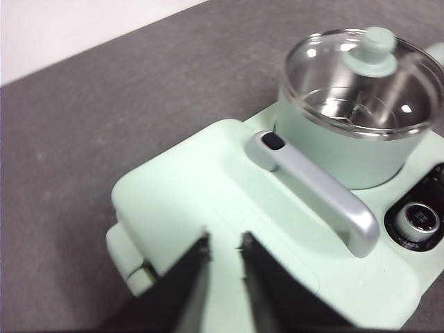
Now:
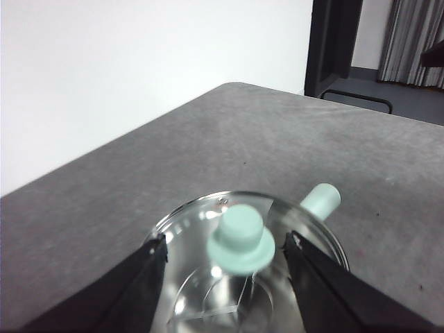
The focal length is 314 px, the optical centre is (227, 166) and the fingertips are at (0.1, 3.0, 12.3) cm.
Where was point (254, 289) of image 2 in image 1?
[355, 114]
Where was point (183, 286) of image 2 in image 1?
[307, 97]
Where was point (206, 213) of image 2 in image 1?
[341, 45]
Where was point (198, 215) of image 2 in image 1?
[334, 46]
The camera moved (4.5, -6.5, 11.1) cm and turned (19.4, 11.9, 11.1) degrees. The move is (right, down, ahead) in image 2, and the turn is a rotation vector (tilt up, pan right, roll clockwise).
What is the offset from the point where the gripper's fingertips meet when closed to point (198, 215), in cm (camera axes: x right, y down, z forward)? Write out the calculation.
Match in image 1: (334, 46)
Lens distortion: small
With the camera's turn undone = (334, 46) rotated by (-19.4, -11.9, -11.1) degrees = (248, 150)
Disparity in y = 150 − 215 = -65 px
Pixels from centre = 150 − 166 = -16 px
Depth = (focal length × move down − pixels from centre × move ahead) / disparity = (314 × (-6.5) − (-16) × 11.1) / (-65) = (-2041 − (-177.6)) / (-65) = -1863.4 / (-65) = 28.7 cm
Right of the camera = (x − centre x) × depth / focal length = (198 − 227) × 28.7 / 314 = -2.7 cm
Down from the camera = (y − centre y) × depth / focal length = (215 − 166) × 28.7 / 314 = 4.5 cm
From the fingertips = (right, down, depth) − fingertips = (-2.7, 4.5, 28.7) − (0.1, 3.0, 12.3) = (-2.8, 1.5, 16.4) cm
If I closed now, would that point be between the fingertips? no
